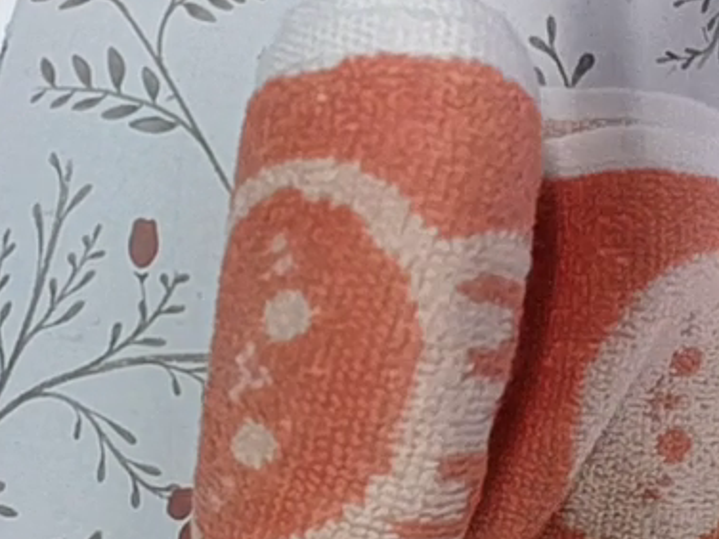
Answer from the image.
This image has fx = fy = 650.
Q1. What's the camera's distance to pixel (565, 530)? Use m. Tell me briefly.
A1. From the viewpoint of this photo, pixel (565, 530) is 0.092 m away.

Q2. What's the camera's distance to pixel (261, 429)? Use m. Tell me briefly.
A2. From the viewpoint of this photo, pixel (261, 429) is 0.067 m away.

Q3. What's the camera's distance to pixel (352, 258)? Use m. Tell me briefly.
A3. From the viewpoint of this photo, pixel (352, 258) is 0.065 m away.

Q4. What's the camera's distance to pixel (501, 467)? Use m. Tell me briefly.
A4. From the viewpoint of this photo, pixel (501, 467) is 0.089 m away.

